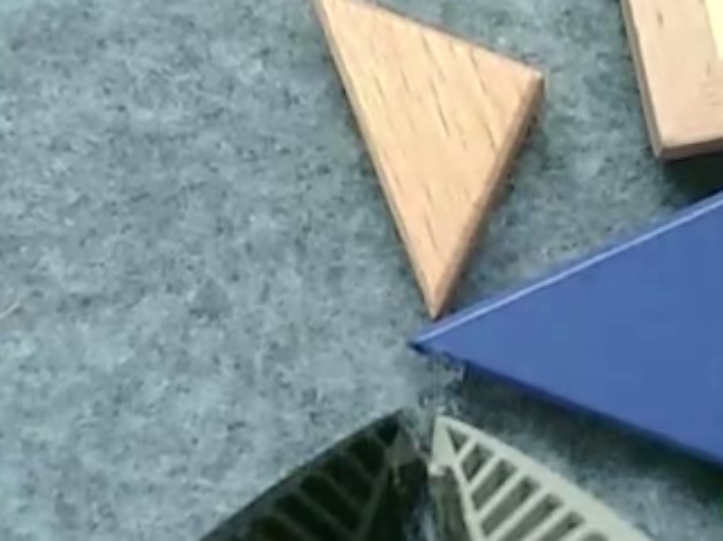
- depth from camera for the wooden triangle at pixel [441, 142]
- 0.132 m, roughly.
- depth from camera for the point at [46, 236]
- 0.148 m, roughly.
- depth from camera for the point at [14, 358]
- 0.148 m, roughly.
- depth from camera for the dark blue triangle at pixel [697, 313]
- 0.122 m, roughly.
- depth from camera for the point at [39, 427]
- 0.146 m, roughly.
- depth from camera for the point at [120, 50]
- 0.149 m, roughly.
